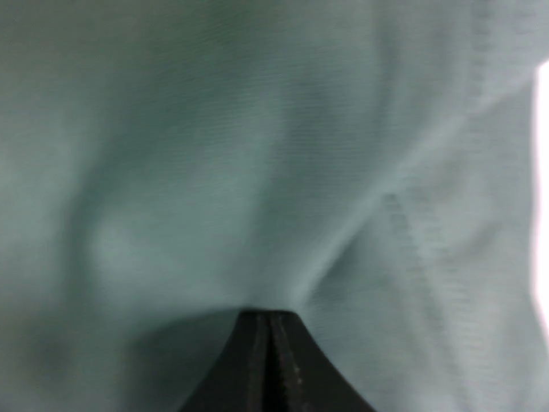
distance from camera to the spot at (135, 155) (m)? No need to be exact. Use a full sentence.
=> Looking through the camera, the spot at (135, 155) is about 0.11 metres away.
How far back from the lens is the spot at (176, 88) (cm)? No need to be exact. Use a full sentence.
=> From where the picture was taken, the spot at (176, 88) is about 10 centimetres away.
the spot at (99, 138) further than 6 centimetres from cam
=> Yep
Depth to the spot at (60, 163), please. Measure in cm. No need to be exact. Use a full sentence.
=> From the lens, the spot at (60, 163) is about 11 centimetres away.
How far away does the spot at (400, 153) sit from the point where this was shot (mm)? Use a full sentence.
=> Looking through the camera, the spot at (400, 153) is about 112 millimetres away.
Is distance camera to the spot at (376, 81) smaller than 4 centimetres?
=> Nope
